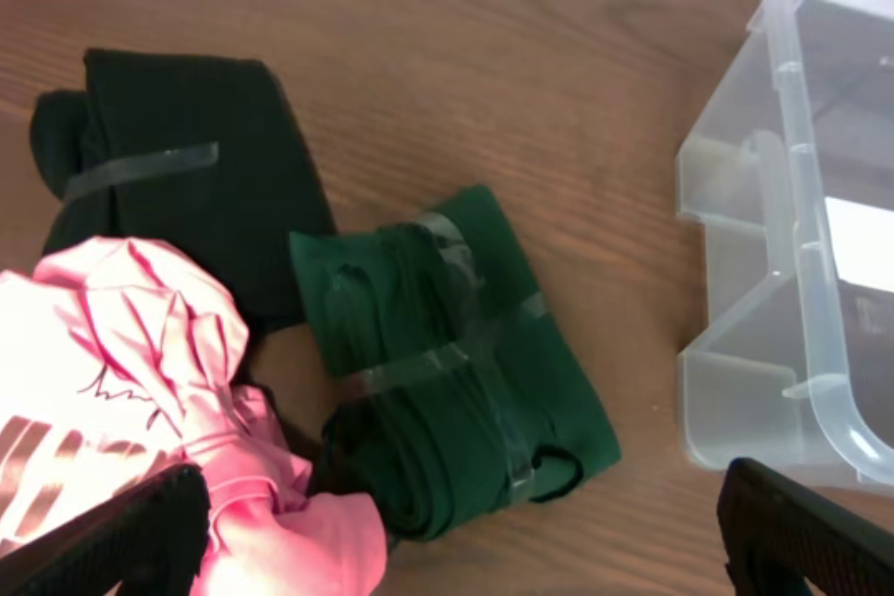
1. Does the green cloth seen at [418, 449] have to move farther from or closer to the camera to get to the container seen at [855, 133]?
Farther.
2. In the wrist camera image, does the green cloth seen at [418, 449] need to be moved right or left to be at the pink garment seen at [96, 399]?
Left.
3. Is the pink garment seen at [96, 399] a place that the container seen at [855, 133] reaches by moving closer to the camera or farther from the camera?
Closer.
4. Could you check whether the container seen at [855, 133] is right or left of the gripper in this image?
Right.
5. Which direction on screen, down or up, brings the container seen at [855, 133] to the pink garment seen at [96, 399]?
Down.
